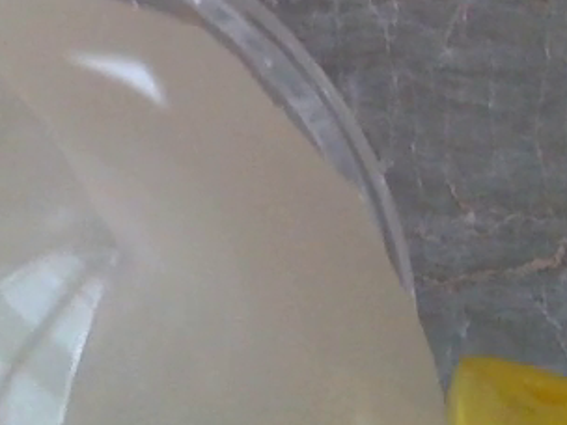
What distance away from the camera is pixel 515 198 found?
269 mm

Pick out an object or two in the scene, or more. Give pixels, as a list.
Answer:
- filter (224, 347)

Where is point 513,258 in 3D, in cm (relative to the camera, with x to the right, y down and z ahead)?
(8.1, 1.5, 27.2)

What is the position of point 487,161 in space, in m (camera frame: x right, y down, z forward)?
(0.072, -0.019, 0.267)

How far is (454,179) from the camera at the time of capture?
268 millimetres

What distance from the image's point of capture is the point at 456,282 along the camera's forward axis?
274 millimetres

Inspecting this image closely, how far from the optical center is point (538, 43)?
26.0 cm

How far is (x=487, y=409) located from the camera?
0.285ft

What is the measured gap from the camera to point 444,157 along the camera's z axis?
267 millimetres

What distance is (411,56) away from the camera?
0.858 ft

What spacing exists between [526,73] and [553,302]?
8.2 centimetres

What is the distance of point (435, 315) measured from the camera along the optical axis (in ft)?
0.904

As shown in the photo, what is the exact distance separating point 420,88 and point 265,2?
0.208 ft

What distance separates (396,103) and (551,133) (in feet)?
0.180
